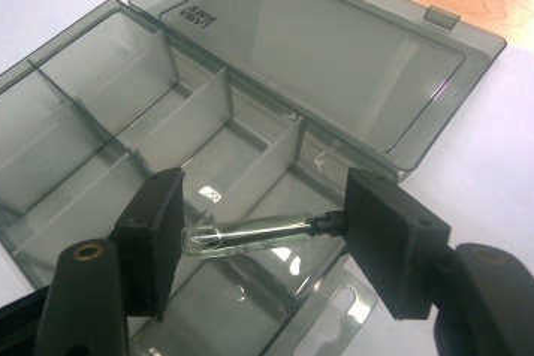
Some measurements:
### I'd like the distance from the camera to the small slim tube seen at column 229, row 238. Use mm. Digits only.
83

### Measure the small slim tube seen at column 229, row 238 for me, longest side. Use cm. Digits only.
3.3

